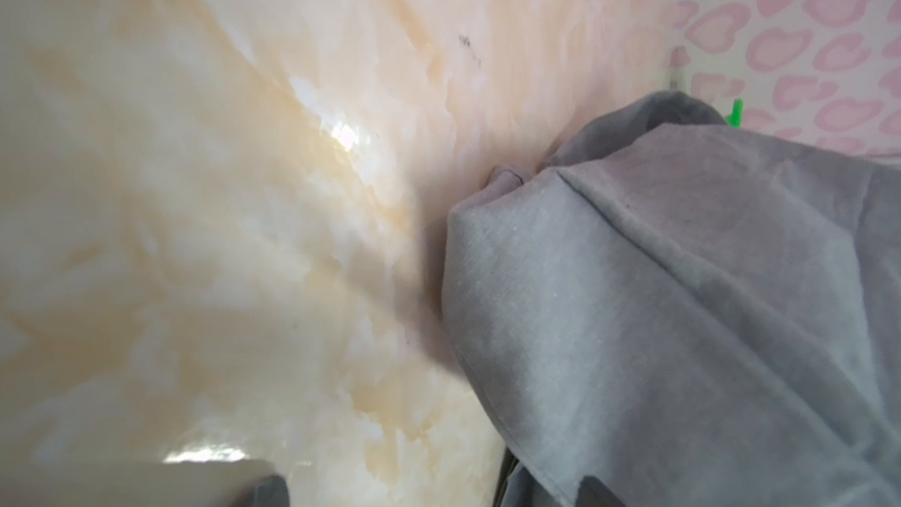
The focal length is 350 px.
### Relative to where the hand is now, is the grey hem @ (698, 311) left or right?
Right

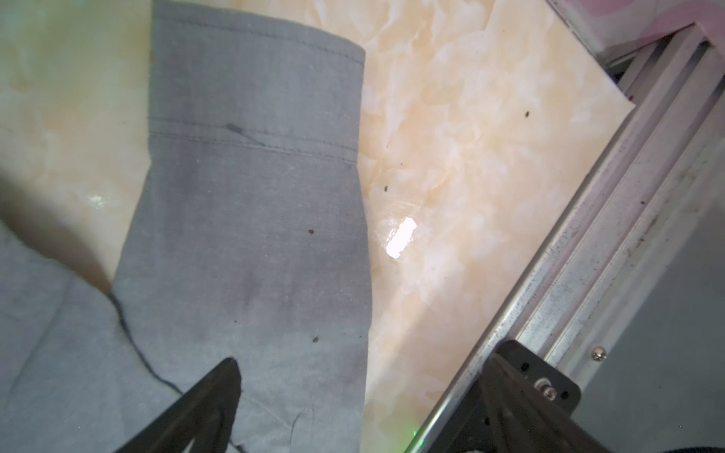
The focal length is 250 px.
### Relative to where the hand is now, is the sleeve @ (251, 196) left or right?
Left

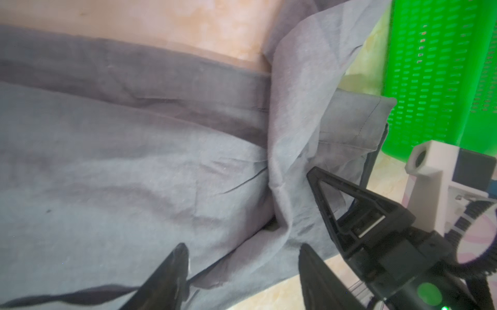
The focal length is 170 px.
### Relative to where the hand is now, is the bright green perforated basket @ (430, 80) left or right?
Right

